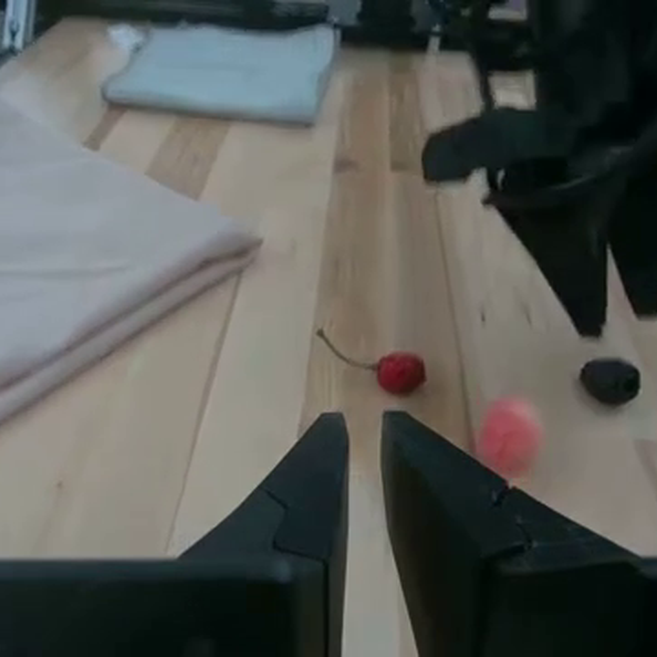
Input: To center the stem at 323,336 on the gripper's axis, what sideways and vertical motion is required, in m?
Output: 0.003 meters left; 0.054 meters down
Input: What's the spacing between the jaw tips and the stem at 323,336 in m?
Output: Roughly 0.197 meters
